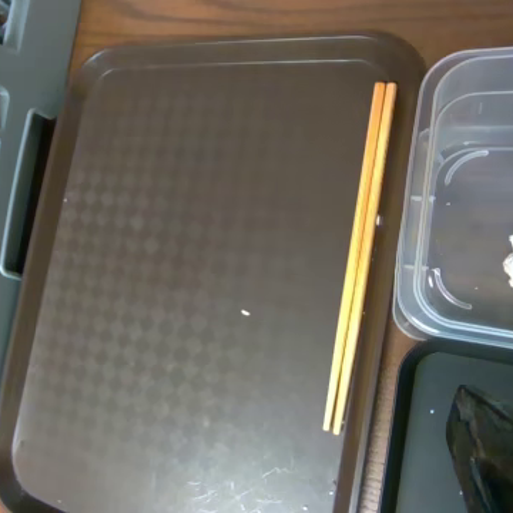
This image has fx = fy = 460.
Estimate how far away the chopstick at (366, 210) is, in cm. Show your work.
Actual size ≈ 23.7 cm
Edges: (332, 432), (386, 84)
Size in pixels = √((386 - 332)² + (432 - 84)²) = 352 px
Distance = focal length × actual size / size in pixels = 460 × 23.7 / 352 = 31.0 cm
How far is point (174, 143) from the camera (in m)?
0.380
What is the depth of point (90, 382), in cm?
37.6
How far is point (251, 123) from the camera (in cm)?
35.7
